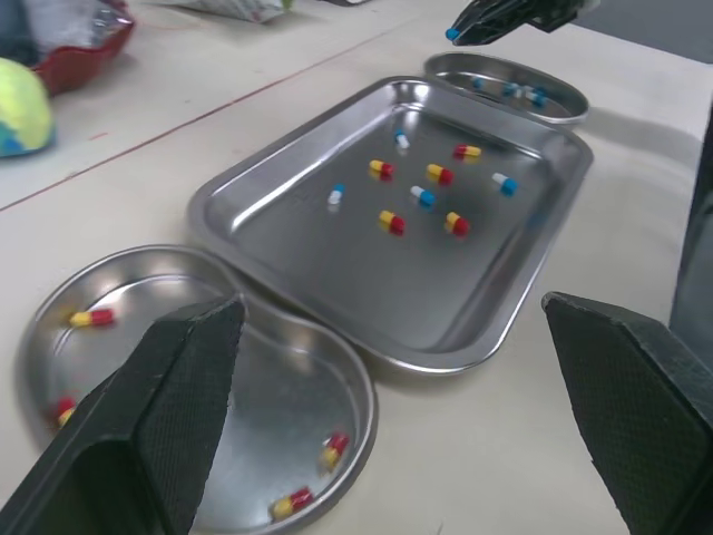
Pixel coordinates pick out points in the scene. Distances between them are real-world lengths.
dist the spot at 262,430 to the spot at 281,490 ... 1 inch
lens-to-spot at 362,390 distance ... 8 inches
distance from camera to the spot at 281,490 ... 7 inches
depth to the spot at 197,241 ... 10 inches
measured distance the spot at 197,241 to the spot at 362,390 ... 5 inches
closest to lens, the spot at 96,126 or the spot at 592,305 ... the spot at 592,305
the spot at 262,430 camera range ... 8 inches
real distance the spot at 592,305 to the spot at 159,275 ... 9 inches
